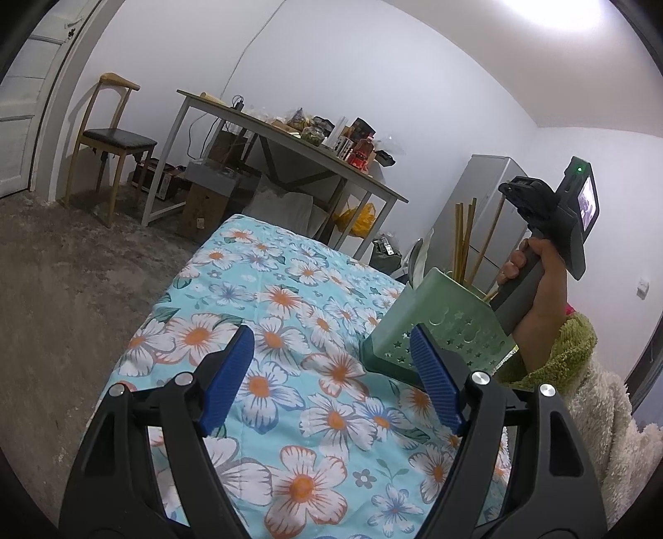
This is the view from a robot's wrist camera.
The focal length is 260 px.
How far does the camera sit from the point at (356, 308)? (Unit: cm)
The point at (356, 308) sits about 37.4 centimetres away.

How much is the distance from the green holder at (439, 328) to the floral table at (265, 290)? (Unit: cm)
About 20.4 centimetres.

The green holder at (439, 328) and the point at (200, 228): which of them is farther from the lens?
The point at (200, 228) is deeper.

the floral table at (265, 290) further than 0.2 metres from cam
yes

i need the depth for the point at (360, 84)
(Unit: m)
I'd estimate 1.930 metres.

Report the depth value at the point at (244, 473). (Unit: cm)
The depth is 10.3 centimetres.

